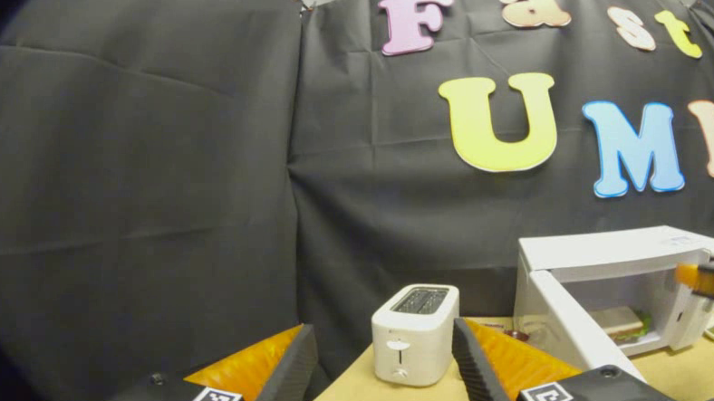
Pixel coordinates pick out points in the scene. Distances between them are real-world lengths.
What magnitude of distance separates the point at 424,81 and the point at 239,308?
36.19 inches

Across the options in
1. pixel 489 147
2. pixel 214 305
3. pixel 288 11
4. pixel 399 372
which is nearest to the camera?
pixel 399 372

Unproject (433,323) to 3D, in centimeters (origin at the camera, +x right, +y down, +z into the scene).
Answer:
(12.0, 22.7, 41.7)

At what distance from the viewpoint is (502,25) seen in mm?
738

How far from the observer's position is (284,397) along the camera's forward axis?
86mm

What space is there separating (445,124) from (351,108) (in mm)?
309

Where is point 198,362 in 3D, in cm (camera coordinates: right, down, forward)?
(-39.4, 44.6, 52.2)

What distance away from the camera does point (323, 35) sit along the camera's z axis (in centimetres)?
100.6

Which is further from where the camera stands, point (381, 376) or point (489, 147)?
point (489, 147)

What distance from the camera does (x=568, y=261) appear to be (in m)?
0.372

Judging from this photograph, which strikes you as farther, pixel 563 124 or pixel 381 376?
pixel 563 124

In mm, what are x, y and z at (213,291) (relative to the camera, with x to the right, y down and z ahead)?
(-352, 252, 612)

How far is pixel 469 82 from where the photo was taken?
29.85 inches

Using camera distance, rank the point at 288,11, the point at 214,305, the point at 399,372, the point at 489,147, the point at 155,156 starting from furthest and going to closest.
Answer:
1. the point at 288,11
2. the point at 489,147
3. the point at 214,305
4. the point at 155,156
5. the point at 399,372

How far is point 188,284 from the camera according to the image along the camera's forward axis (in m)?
0.564

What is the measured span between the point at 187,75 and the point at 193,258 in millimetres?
526

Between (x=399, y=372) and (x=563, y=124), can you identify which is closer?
(x=399, y=372)

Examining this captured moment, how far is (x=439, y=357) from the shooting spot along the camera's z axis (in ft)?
1.397

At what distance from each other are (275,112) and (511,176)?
739mm

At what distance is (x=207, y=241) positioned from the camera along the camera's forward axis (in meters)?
0.625

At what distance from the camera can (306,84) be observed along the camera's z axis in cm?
95.5

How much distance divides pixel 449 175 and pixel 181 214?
686mm

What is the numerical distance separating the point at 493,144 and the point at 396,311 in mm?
552
